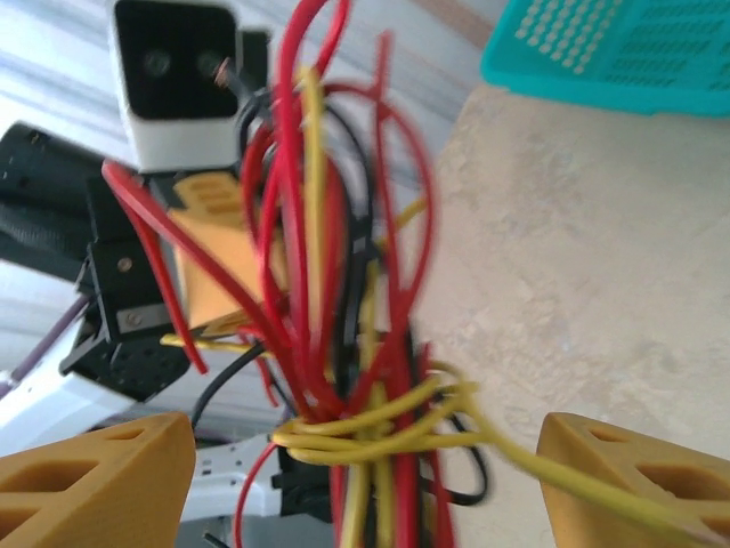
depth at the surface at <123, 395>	29cm
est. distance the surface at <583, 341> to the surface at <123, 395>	35cm
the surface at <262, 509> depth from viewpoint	42cm
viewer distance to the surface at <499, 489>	40cm
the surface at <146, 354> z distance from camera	27cm
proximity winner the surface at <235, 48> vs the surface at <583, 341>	the surface at <235, 48>
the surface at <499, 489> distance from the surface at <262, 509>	22cm
